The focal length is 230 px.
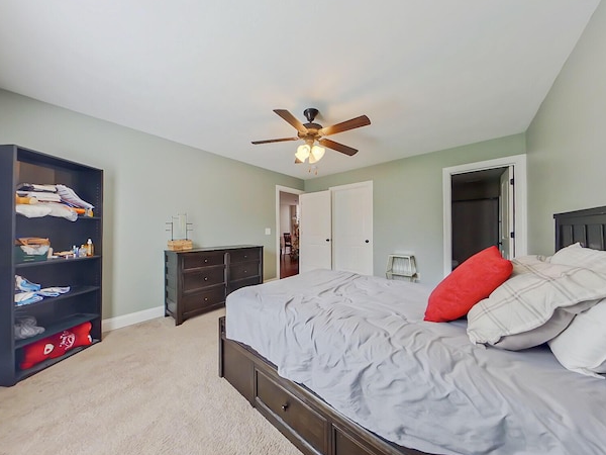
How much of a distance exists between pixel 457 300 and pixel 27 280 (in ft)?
10.9

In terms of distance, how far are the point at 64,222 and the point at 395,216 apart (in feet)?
14.3

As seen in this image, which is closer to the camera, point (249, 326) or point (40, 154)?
point (249, 326)

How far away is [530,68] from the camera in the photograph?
72.6 inches

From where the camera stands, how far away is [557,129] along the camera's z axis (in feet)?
6.49

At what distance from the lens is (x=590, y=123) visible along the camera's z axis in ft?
4.78

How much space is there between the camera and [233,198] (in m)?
3.96

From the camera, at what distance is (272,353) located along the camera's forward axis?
1.32 metres

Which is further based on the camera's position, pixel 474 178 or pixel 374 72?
pixel 474 178

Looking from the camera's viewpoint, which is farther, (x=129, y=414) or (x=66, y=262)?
(x=66, y=262)

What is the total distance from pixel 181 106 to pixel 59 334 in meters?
2.42

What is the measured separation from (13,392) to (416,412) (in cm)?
260

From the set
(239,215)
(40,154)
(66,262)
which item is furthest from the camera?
(239,215)

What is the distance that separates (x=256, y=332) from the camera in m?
1.44

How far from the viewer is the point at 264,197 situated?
14.8ft

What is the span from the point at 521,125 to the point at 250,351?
3.77 meters

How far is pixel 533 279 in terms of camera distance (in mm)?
947

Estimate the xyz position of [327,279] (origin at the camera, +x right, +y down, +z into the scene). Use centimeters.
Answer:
(22, 48, 213)

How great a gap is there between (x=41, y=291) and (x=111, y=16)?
2.20 metres

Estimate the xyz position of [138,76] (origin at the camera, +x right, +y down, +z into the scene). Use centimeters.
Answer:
(-132, -121, 184)

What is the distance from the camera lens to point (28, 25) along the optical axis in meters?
1.40

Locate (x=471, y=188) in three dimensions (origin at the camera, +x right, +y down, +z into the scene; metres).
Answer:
(3.81, -0.88, 5.47)

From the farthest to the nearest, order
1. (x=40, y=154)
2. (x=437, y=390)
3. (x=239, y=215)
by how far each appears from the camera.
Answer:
(x=239, y=215)
(x=40, y=154)
(x=437, y=390)
